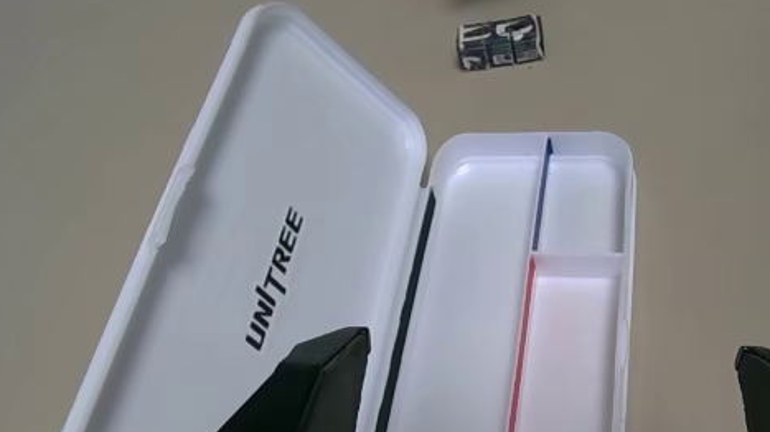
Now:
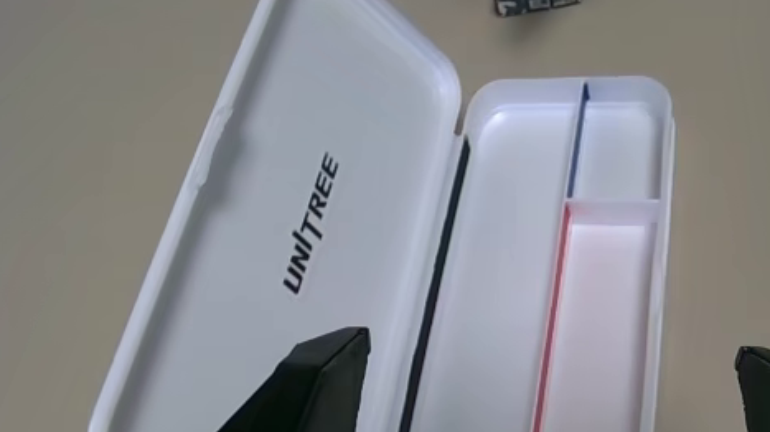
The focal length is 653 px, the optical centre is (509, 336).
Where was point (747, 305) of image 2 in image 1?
[710, 356]
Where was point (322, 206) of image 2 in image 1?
[286, 261]
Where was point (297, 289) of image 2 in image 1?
[260, 345]
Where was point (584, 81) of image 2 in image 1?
[547, 136]
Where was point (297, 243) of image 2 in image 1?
[260, 298]
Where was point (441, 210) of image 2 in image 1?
[406, 262]
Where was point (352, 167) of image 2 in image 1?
[317, 221]
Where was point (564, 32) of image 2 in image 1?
[527, 87]
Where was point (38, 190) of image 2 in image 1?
out of view
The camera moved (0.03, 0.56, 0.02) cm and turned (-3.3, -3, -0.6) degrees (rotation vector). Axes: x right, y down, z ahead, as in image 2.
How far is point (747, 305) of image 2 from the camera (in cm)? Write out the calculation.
Match in image 1: (710, 356)
Lens distortion: small
With the camera's turn undone = (710, 356) rotated by (3.3, 3, 0.6) degrees = (748, 321)
Parallax in y = 321 - 305 = 16 px
Pixels from centre = 321 - 336 = -15 px
Depth = (focal length * move down - pixels from centre * move ahead) / parallax = (653 * 0.56 - (-15) * 0.02) / 16 = (365.68 - (-0.3)) / 16 = 365.98 / 16 = 22.9 cm
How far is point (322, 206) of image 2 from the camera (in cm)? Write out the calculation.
Match in image 1: (286, 261)
Lens distortion: small
With the camera's turn undone = (286, 261) rotated by (3.3, 3, 0.6) degrees = (323, 222)
Parallax in y = 222 - 206 = 16 px
Pixels from centre = 222 - 336 = -114 px
Depth = (focal length * move down - pixels from centre * move ahead) / parallax = (653 * 0.56 - (-114) * 0.02) / 16 = (365.68 - (-2.28)) / 16 = 367.96 / 16 = 23.0 cm
